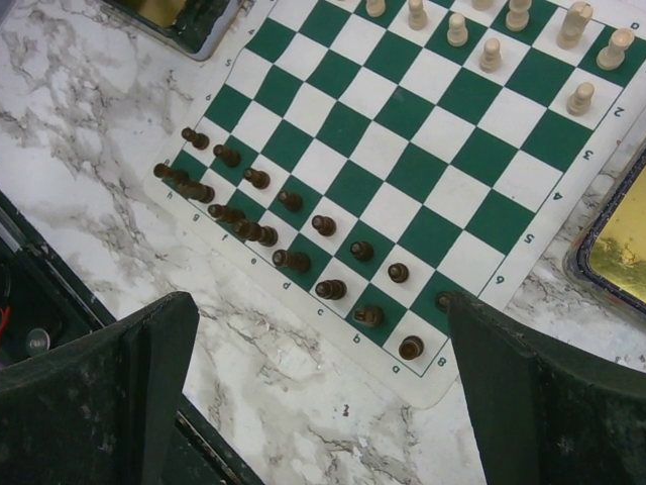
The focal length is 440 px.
Tell me the along-axis distance from the gripper's tips to the board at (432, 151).
199 mm

I need to know whether the pawn at (577, 103) is less than 140 mm from the hand's fingertips. True or false?
False

Tell me whether the board is left or right of the end effector.
Right

